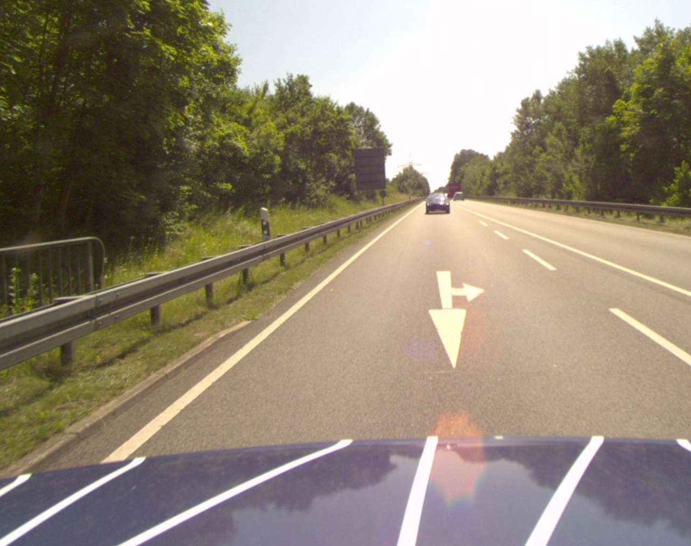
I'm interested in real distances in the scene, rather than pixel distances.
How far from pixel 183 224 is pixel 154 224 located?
2.84m

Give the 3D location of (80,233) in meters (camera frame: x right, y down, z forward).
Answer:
(-5.87, -1.01, 12.42)

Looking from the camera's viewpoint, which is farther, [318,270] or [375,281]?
[318,270]

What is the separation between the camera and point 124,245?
1256 centimetres

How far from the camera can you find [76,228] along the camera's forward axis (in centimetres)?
1290

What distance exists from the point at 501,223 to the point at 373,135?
35.5m

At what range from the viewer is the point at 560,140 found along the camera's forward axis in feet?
139

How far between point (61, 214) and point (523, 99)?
5205cm

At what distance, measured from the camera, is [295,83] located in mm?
28270

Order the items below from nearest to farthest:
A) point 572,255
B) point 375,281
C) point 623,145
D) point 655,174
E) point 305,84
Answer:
1. point 375,281
2. point 572,255
3. point 655,174
4. point 623,145
5. point 305,84

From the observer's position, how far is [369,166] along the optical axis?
40.1 meters

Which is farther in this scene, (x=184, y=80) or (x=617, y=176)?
(x=617, y=176)

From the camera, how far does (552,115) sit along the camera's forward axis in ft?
151

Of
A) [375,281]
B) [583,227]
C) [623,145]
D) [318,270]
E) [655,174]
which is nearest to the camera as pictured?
[375,281]

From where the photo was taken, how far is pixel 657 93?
956 inches

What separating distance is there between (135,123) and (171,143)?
1.05 metres

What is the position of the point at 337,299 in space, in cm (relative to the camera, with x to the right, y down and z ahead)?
(-6, 38, 796)

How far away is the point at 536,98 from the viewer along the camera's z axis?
53299 mm

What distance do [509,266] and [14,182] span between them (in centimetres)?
942

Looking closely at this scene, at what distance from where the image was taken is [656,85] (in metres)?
22.9

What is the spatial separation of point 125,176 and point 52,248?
199 cm

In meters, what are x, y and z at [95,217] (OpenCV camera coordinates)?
(-5.90, -1.46, 13.13)

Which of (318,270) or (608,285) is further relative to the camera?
(318,270)
